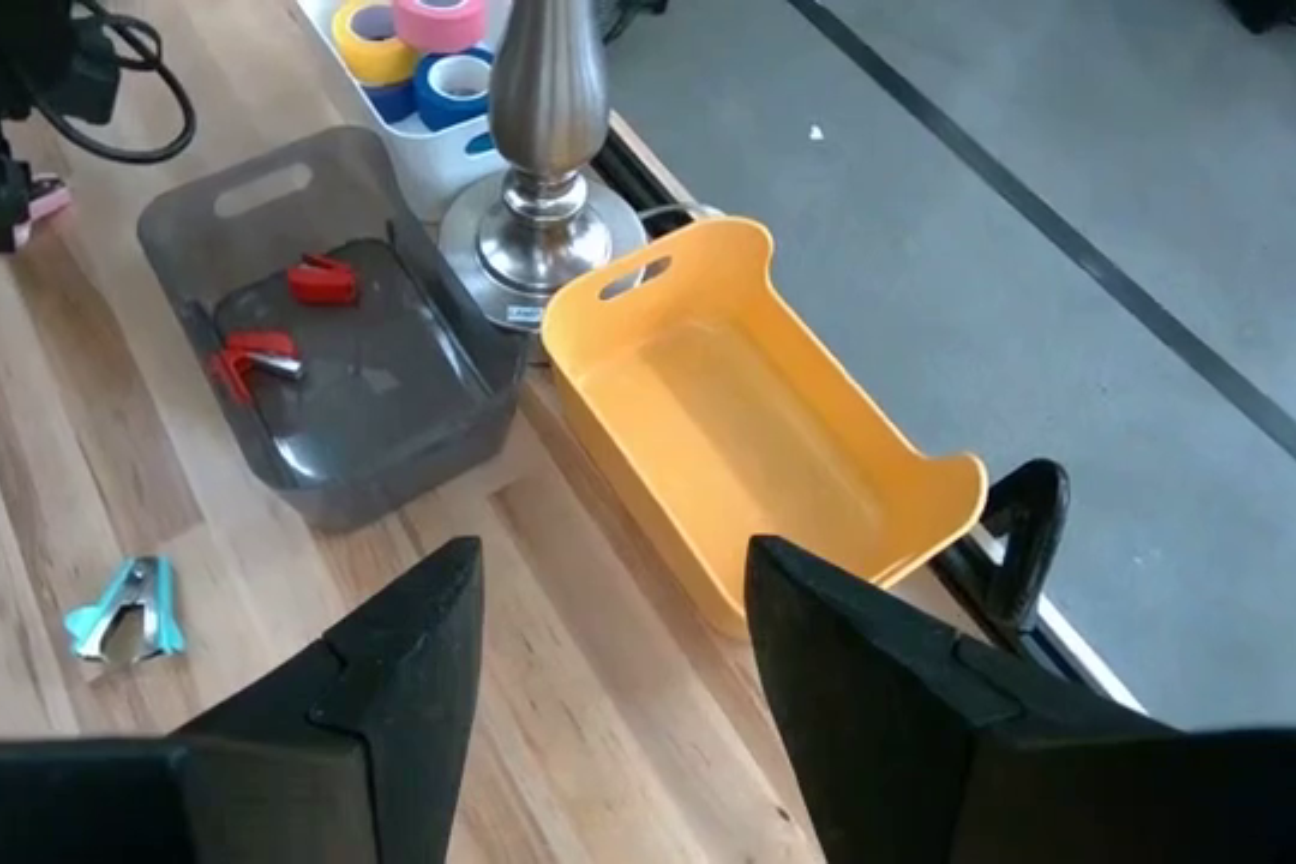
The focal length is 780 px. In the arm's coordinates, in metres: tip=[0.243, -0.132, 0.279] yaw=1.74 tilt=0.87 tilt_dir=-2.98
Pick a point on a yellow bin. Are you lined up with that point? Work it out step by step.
Yellow bin: pixel (742, 442)
Going straight down, the gripper lands at: (568, 778)
Offset right in the image ≈ 0.099 m
Offset up in the image ≈ 0.176 m
Image right, in the arm's axes = (cos(yaw), sin(yaw)) = (cos(1.74), sin(1.74)) = (-0.168, 0.986)
Image up, in the arm's axes = (-sin(yaw), cos(yaw)) = (-0.986, -0.168)
Move = offset right × image right + offset up × image up = 0.099 × (-0.168, 0.986) + 0.176 × (-0.986, -0.168) = (-0.190, 0.068) m
Goal = tip + move = (0.243, -0.132) + (-0.190, 0.068) = (0.053, -0.064) m
Distance to move = √((-0.190)² + 0.068²) = 0.202 m
Lined up (within 0.02 m)? 0.202 ≥ 0.02, so no
